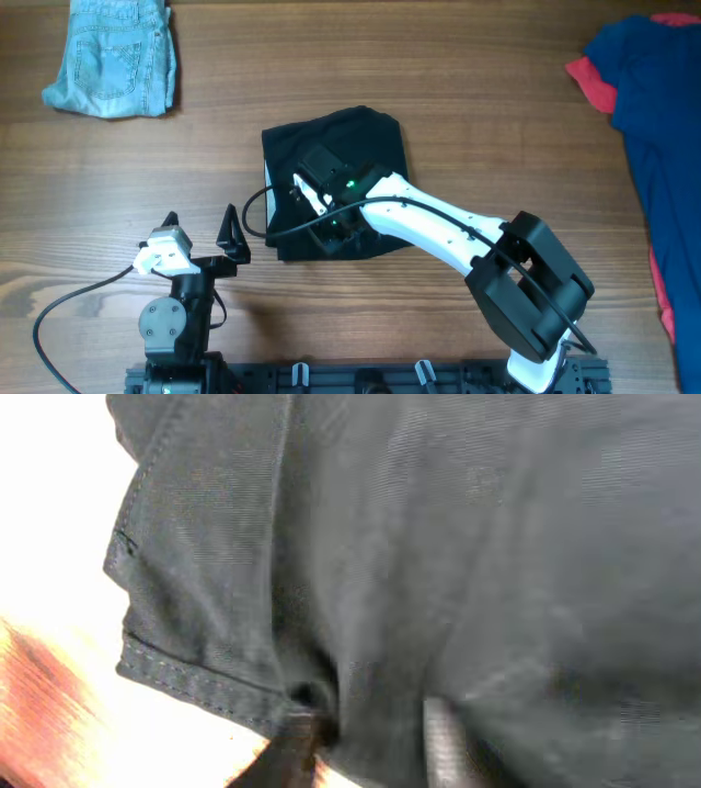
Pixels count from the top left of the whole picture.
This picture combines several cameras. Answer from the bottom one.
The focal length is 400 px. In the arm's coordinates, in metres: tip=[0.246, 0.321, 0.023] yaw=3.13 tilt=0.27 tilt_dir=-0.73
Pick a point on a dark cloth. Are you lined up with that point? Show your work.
Dark cloth: at (487, 533)
Going straight down, the gripper lands at: (401, 664)
Offset right in the image ~ 0.023 m
Offset up in the image ~ 0.040 m
Image right, in the arm's axes = (cos(yaw), sin(yaw)) = (cos(3.13), sin(3.13)) = (-1.000, 0.012)
Image up, in the arm's axes = (-sin(yaw), cos(yaw)) = (-0.012, -1.000)
Move = offset right * image right + offset up * image up = 0.023 * (-1.000, 0.012) + 0.040 * (-0.012, -1.000) = (-0.023, -0.040) m
Goal = tip + move = (0.246, 0.321) + (-0.023, -0.040) = (0.223, 0.281) m
Distance to move = sqrt((-0.023)**2 + (-0.040)**2) = 0.046 m
Lined up (within 0.02 m)? 0.046 >= 0.02, so no
